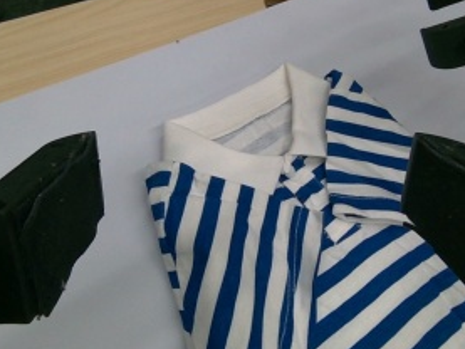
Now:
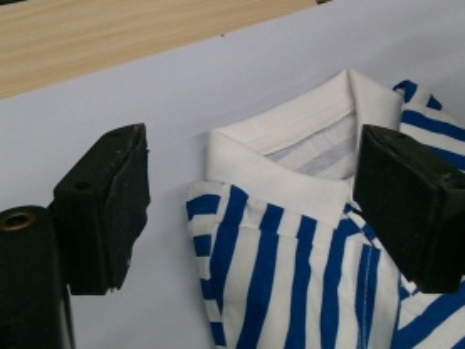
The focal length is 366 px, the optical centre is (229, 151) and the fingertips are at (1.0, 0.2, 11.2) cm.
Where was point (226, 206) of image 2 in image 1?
[176, 179]
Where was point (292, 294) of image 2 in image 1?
[231, 244]
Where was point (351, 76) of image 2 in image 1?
[288, 69]
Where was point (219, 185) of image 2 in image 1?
[170, 163]
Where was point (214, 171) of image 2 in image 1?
[168, 154]
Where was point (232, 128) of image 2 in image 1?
[184, 119]
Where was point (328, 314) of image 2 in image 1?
[262, 260]
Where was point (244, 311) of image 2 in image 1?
[192, 259]
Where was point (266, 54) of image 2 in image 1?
[216, 55]
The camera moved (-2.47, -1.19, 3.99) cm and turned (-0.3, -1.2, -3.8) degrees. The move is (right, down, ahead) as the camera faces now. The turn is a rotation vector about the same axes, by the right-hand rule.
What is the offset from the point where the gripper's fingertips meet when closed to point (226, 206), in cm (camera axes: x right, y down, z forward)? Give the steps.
Same point in image 1: (176, 179)
Lens distortion: small
Without the rotation = (176, 179) rotated by (0.3, 1.2, 3.8) degrees = (182, 174)
Disparity in x = 182 - 226 = -44 px
Pixels from centre = 182 - 229 = -47 px
Depth = (focal length × move right - pixels from centre × move ahead) / disparity = (366 × (-2.47) - (-47) × 3.99) / (-44) = (-904.02 - (-187.53)) / (-44) = -716.49 / (-44) = 16.3 cm
Right of the camera = (x - centre x) × depth / focal length = (226 - 229) × 16.3 / 366 = -0.1 cm
Down from the camera = (y - centre y) × depth / focal length = (206 - 151) × 16.3 / 366 = 2.4 cm
Offset = (right, down, depth) - fingertips = (-0.1, 2.4, 16.3) - (1.0, 0.2, 11.2) = (-1.1, 2.2, 5.1) cm
If I closed now, would that point be between the fingertips? no
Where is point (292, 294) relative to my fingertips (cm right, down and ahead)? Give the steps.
Same point in image 1: (231, 244)
Lens distortion: small
Without the rotation = (231, 244) rotated by (0.3, 1.2, 3.8) degrees = (233, 242)
Disparity in x = 233 - 292 = -59 px
Pixels from centre = 233 - 229 = 4 px
Depth = (focal length × move right - pixels from centre × move ahead) / disparity = (366 × (-2.47) - 4 × 3.99) / (-59) = (-904.02 - 15.96) / (-59) = -919.98 / (-59) = 15.6 cm
Right of the camera = (x - centre x) × depth / focal length = (292 - 229) × 15.6 / 366 = 2.7 cm
Down from the camera = (y - centre y) × depth / focal length = (294 - 151) × 15.6 / 366 = 6.1 cm
Offset = (right, down, depth) - fingertips = (2.7, 6.1, 15.6) - (1.0, 0.2, 11.2) = (1.7, 5.9, 4.4) cm
If I closed now, would that point be between the fingertips? no
